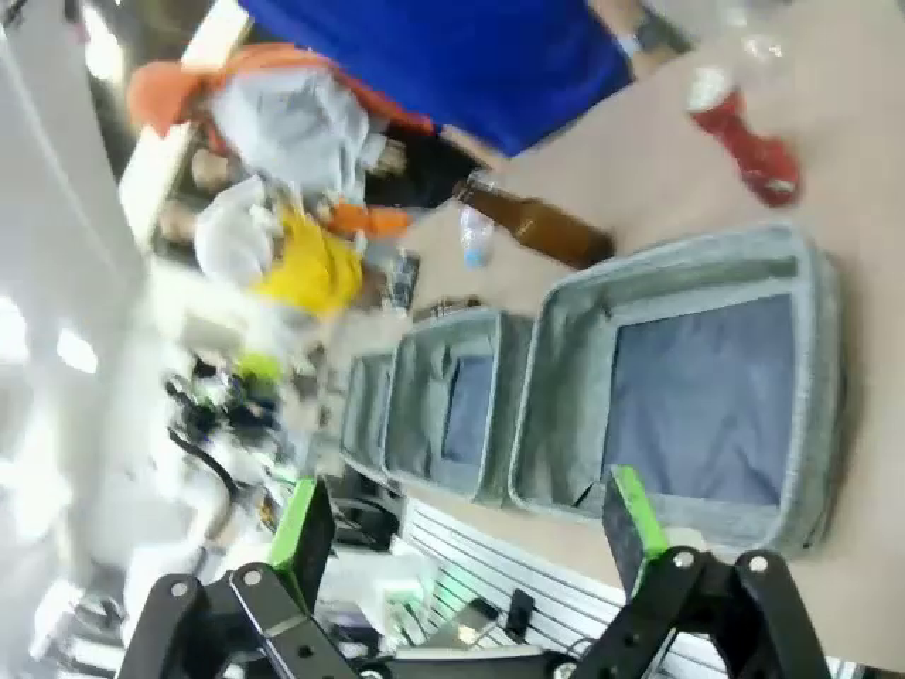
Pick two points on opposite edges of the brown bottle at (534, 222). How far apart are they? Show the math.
Actual size ≈ 5.1 cm
Edge pixels: (523, 245), (545, 202)
Size in pixels = √((545 - 523)² + (245 - 202)²) = 48 px
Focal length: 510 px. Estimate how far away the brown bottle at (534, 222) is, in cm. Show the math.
Depth = focal length · actual size / size in pixels = 510 · 5.1 / 48 = 54.2 cm
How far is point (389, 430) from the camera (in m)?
0.800
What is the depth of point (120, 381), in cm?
502.8
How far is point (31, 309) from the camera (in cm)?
261.7
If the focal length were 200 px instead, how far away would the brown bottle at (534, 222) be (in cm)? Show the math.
Depth = focal length · actual size / size in pixels = 200 · 5.1 / 48 = 21.2 cm
